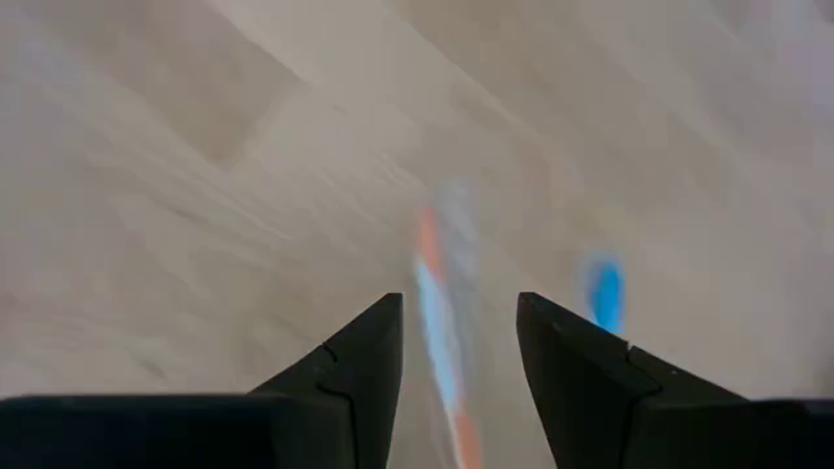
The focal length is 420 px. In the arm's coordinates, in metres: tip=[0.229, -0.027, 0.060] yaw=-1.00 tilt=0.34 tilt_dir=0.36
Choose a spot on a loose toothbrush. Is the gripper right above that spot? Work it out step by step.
Loose toothbrush: at (437, 306)
Going straight down, the gripper lands at: (431, 276)
Gap right in the picture ≈ 0.002 m
Gap up in the picture ≈ -0.013 m
Picture right, in the arm's axes = (cos(yaw), sin(yaw)) = (cos(-1.00), sin(-1.00)) = (0.540, -0.841)
Picture up, in the arm's axes = (-sin(yaw), cos(yaw)) = (0.841, 0.540)
Move = gap right × picture right + gap up × picture up = 0.002 × (0.540, -0.841) + (-0.013) × (0.841, 0.540) = (-0.010, -0.009) m
Goal = tip + move = (0.229, -0.027) + (-0.010, -0.009) = (0.219, -0.036) m
Distance to move = √((-0.010)² + (-0.009)²) = 0.013 m
Lined up (within 0.02 m)? 0.013 < 0.02, so yes
